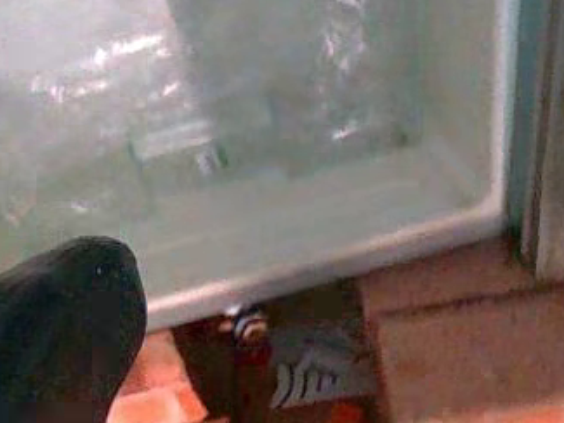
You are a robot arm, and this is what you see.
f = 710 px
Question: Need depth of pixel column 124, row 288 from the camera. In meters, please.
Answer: roughly 0.096m

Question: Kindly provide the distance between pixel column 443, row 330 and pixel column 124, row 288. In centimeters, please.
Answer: roughly 43.8cm

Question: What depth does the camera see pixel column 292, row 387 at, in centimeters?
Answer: roughly 70.4cm

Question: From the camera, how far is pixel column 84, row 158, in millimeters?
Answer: roughly 538mm

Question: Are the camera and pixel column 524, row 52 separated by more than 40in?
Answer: no

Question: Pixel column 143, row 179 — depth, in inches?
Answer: roughly 21.8in

